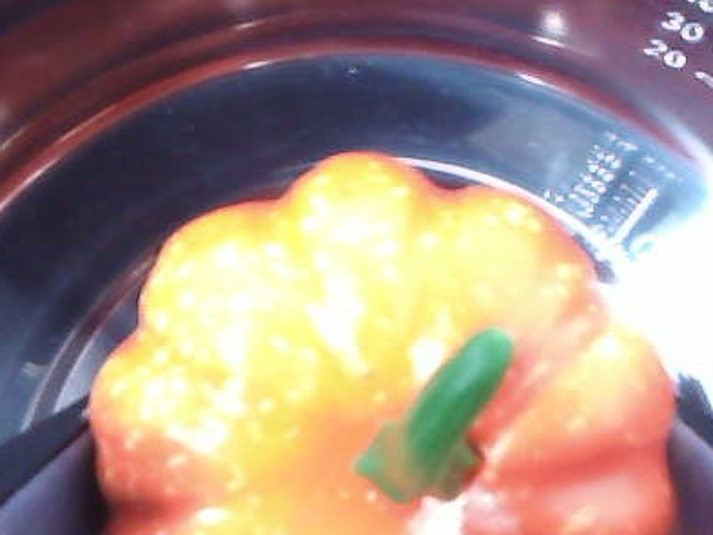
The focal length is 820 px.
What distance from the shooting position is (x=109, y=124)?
0.539ft

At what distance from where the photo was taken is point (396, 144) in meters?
0.180

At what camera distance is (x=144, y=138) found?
169mm

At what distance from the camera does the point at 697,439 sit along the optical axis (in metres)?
0.112

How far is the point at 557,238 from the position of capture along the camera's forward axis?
11.0cm

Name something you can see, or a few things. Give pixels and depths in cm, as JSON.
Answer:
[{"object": "shiny metal inner bowl", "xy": [334, 28], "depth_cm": 16.4}]

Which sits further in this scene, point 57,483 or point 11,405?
point 11,405

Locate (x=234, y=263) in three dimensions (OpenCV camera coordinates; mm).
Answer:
(-16, 0, 107)

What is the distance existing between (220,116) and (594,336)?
98mm

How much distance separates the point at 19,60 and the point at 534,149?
0.102 m

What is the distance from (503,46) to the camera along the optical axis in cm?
16.3

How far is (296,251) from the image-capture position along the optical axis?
0.107 metres

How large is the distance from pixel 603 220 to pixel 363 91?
58 millimetres

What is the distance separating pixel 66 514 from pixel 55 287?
0.074 m

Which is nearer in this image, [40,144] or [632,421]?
[632,421]

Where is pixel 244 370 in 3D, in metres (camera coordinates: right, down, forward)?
(-0.014, 0.013, 0.100)

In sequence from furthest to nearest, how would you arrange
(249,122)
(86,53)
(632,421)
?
(249,122) → (86,53) → (632,421)

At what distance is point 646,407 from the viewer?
0.336 feet
